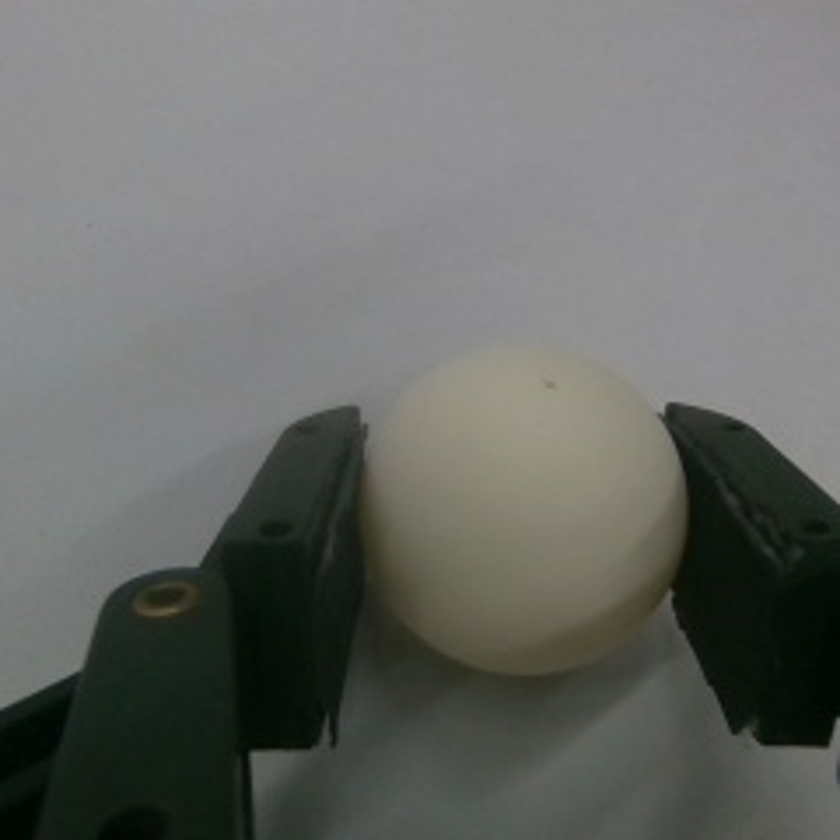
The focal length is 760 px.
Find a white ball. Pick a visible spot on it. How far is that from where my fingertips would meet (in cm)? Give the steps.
Where the fingertips would meet: pixel (506, 464), depth: about 11.2 cm
White ball: pixel (523, 488), depth: about 7.4 cm
Ahead = object depth - fingertip depth = 7.4 - 11.2 = -3.8 cm
Right of the fingertips: about -0.2 cm
Down from the fingertips: about 0.0 cm
Straight-line distance = sqrt(ahead^2 + right^2 + down^2) = sqrt((-3.8)^2 + (-0.2)^2 + 0.0^2) = 3.8 cm
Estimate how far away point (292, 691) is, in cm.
7.0
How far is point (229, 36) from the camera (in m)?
0.172
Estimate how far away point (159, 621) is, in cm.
6.4
